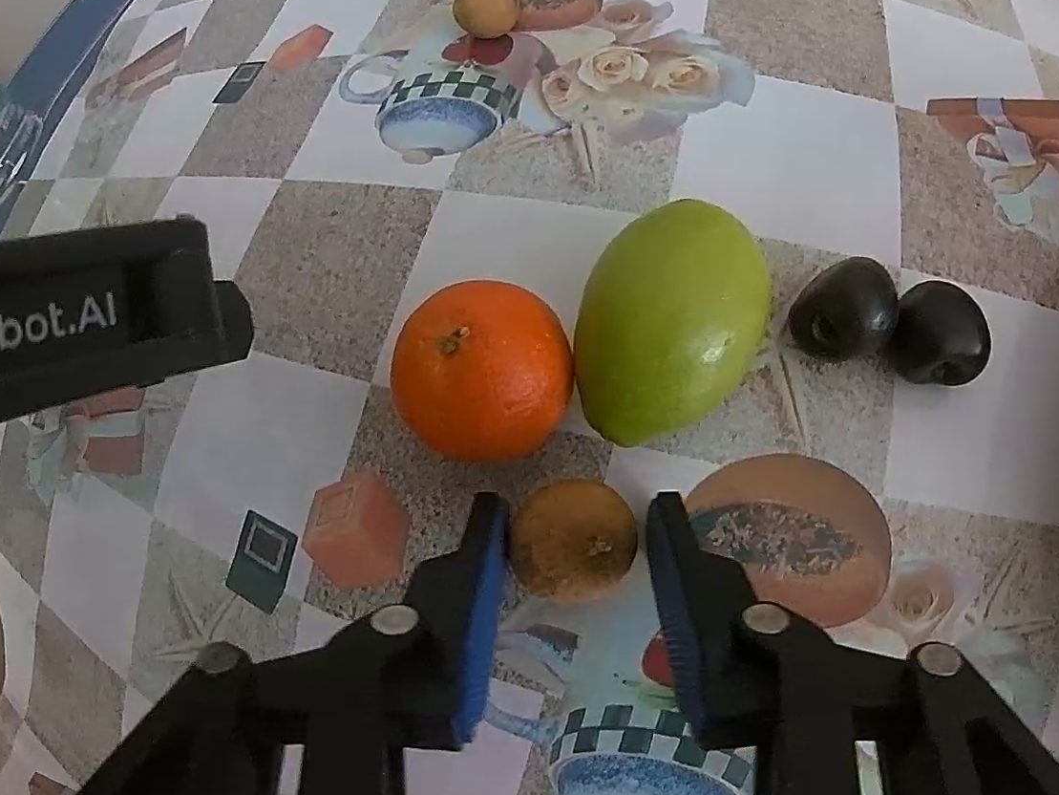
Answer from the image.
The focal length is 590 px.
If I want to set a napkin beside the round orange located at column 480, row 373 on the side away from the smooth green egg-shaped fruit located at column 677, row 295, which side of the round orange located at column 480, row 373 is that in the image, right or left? left
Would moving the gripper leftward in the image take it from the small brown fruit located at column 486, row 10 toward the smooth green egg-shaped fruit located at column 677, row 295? no
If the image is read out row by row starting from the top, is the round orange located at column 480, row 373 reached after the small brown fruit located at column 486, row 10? yes
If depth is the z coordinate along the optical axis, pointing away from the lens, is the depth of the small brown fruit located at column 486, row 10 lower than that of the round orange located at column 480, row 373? no
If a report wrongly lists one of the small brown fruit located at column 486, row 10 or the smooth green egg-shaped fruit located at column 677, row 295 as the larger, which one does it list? the small brown fruit
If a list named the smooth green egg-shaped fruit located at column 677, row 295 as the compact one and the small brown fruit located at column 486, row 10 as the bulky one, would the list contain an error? yes
